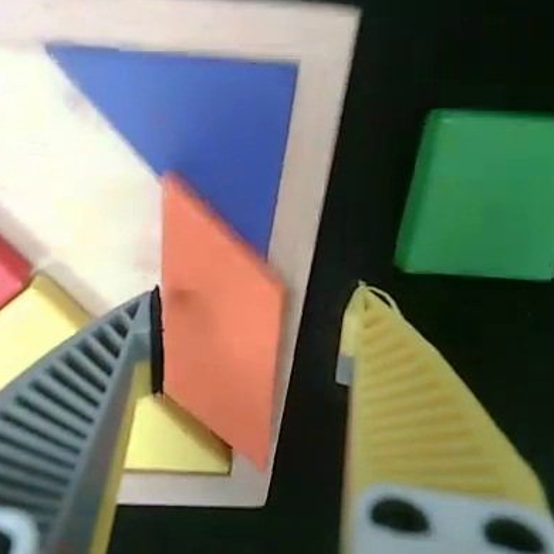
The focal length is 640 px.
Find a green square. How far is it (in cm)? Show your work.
Position in the image: (502, 179)
Edge pixels: (495, 276), (507, 113)
Size in the image = √((507 - 495)² + (276 - 113)²) = 163 px
Physical size ≈ 3.5 cm
Depth = focal length · physical size / size in the image = 640 · 3.5 / 163 = 13.7 cm
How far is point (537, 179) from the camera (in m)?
0.131
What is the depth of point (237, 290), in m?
0.138
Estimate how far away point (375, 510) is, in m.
0.075
